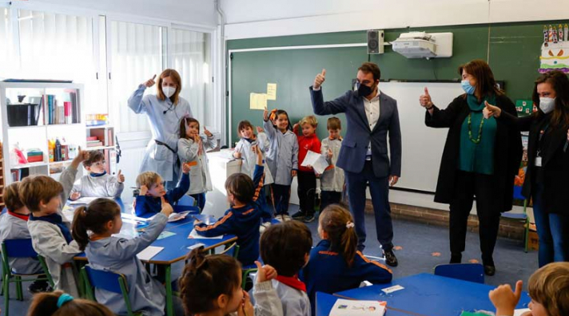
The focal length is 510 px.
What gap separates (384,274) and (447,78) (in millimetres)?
3683

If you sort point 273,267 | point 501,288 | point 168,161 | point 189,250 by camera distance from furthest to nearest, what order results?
1. point 168,161
2. point 189,250
3. point 273,267
4. point 501,288

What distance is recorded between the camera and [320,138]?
6.53 meters

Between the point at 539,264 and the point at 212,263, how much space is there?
9.27 ft

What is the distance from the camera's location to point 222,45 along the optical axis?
7.66 metres

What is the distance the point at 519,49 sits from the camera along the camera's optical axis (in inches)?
199

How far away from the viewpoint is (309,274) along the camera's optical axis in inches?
94.2

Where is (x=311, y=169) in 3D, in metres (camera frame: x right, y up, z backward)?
(0.33, -0.14, -6.12)

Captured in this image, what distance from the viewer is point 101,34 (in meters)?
6.27

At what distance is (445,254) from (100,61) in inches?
180

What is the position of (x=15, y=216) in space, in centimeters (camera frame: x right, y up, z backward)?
(-176, -39, -342)

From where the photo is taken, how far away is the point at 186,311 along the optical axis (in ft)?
5.64

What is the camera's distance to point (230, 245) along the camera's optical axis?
3252 millimetres

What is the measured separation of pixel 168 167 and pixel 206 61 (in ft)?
10.8

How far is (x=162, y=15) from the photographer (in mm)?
6968

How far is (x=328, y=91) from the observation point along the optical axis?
21.3ft

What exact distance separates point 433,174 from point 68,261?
4.06 metres

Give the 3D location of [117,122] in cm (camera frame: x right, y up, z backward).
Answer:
(-215, 46, -665)

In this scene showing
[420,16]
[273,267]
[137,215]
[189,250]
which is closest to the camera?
[273,267]

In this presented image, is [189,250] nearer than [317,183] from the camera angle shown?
Yes

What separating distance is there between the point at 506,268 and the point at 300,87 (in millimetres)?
3521

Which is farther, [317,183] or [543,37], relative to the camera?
[317,183]
